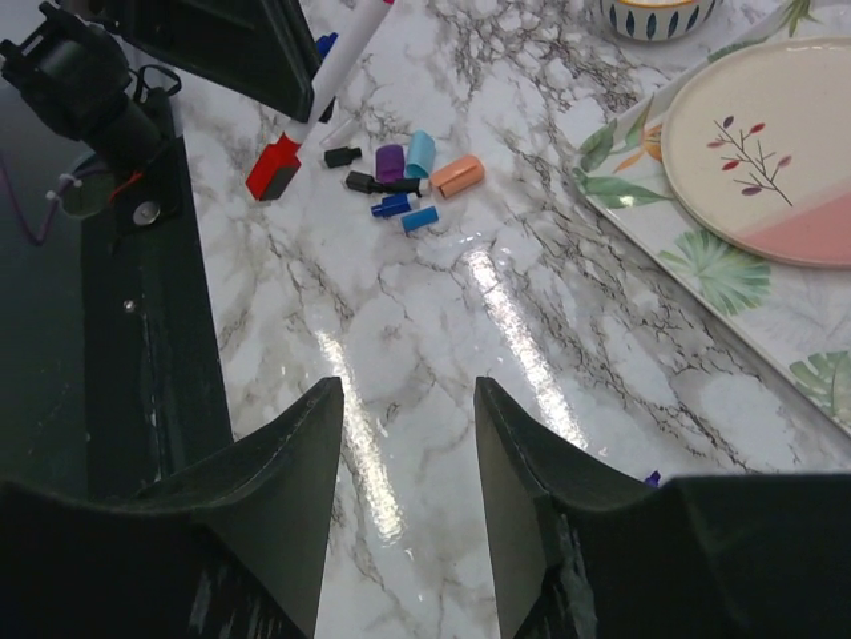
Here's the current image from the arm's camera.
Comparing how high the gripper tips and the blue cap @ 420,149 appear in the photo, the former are lower.
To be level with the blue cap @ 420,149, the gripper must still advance 320 mm.
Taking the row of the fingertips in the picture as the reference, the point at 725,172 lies above it.
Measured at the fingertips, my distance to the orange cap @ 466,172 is 317 mm.
